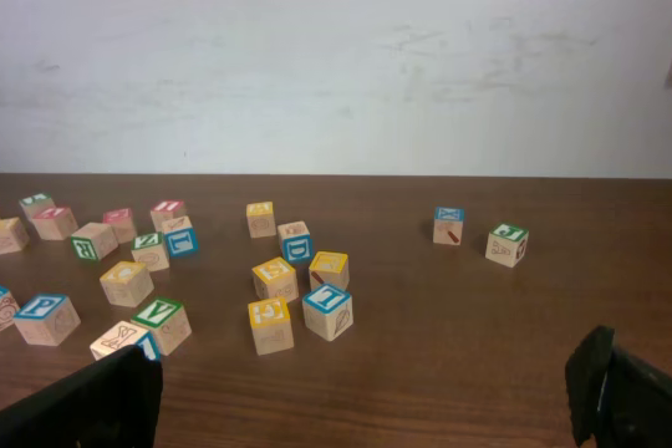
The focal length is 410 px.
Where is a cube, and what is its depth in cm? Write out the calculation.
Pixel: (46, 317)
Opposite edges: (32, 300), (63, 339)
Size in the image = sqrt((63 - 32)^2 + (339 - 300)^2) = 50 px
Actual size ≈ 4.2 cm
Distance = focal length * actual size / size in the image = 410 * 4.2 / 50 = 34.4 cm
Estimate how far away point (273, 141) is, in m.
0.623
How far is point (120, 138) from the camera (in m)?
0.651
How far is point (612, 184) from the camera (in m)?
0.570
